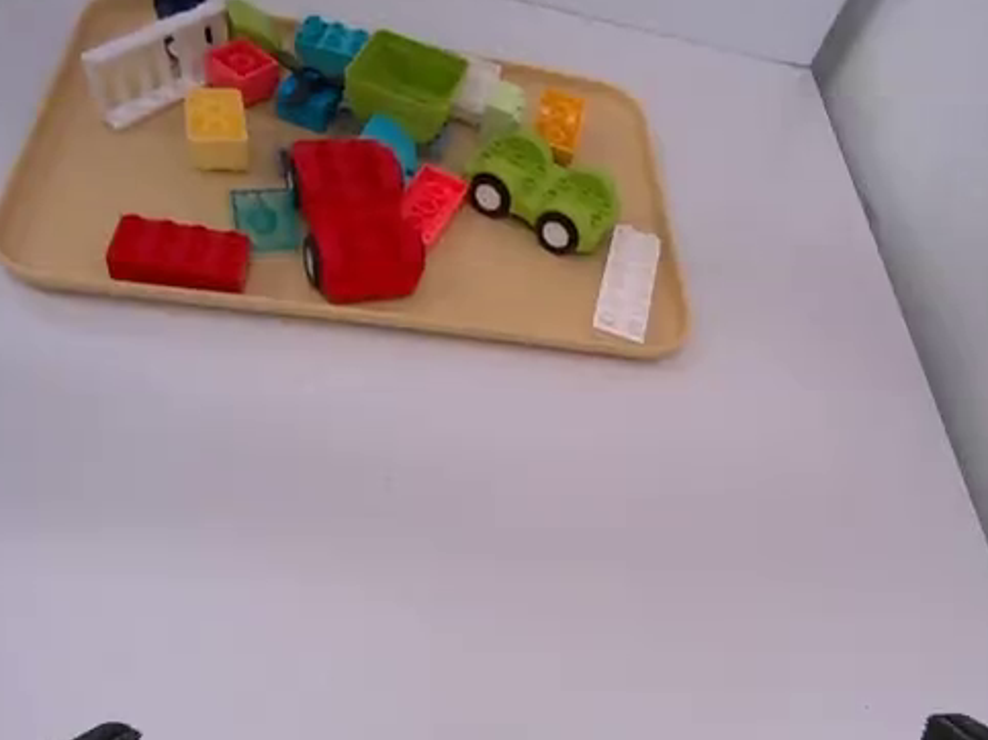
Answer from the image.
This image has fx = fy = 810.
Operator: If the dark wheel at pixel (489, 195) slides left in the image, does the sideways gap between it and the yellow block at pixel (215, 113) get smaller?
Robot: yes
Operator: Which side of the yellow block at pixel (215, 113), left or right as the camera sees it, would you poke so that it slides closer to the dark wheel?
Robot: left
